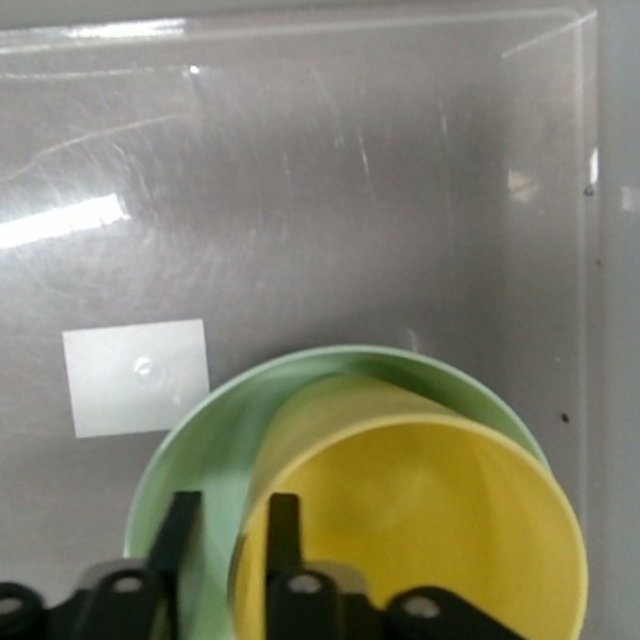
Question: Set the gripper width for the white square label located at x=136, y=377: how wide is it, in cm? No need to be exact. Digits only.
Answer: 4

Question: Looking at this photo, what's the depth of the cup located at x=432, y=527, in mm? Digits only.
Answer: 211

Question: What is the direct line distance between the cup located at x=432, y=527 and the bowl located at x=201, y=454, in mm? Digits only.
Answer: 74

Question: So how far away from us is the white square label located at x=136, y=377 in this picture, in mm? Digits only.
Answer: 224

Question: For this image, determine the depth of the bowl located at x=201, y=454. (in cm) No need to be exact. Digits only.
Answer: 21

